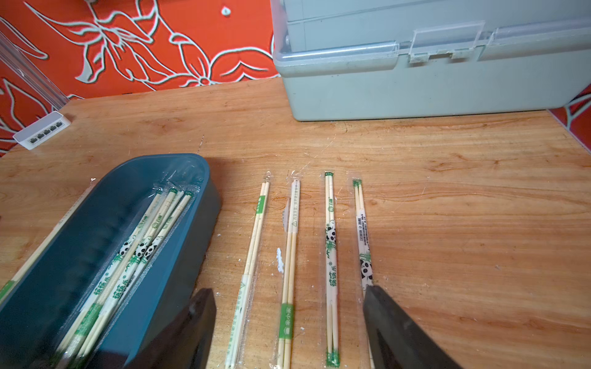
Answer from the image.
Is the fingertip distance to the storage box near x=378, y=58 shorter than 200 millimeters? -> no
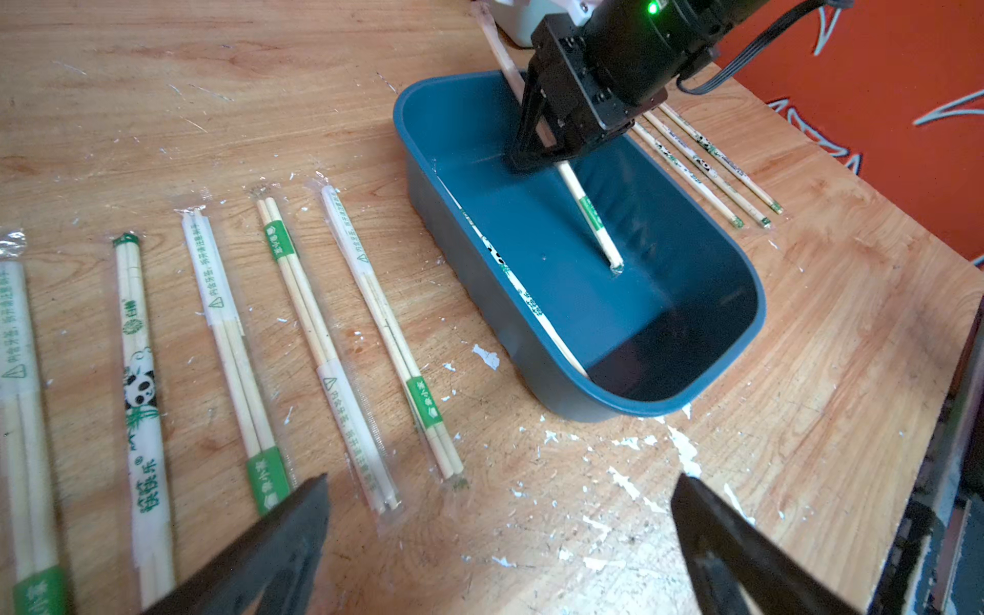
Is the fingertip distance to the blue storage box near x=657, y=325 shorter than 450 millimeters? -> yes
